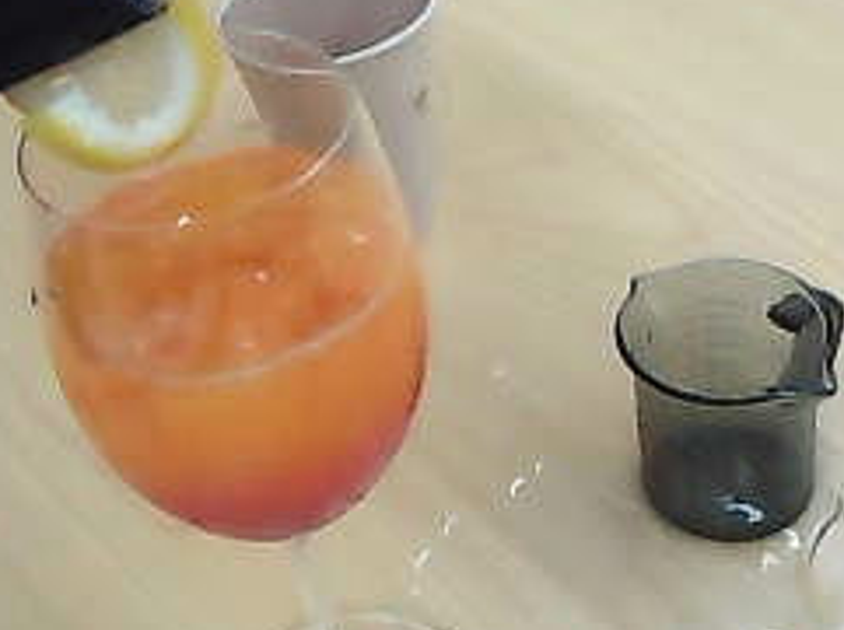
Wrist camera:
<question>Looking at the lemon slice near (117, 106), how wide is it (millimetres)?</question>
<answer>24</answer>
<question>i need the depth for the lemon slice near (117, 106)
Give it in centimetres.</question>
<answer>31.8</answer>
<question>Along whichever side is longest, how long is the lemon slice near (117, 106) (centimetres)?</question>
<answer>4.0</answer>
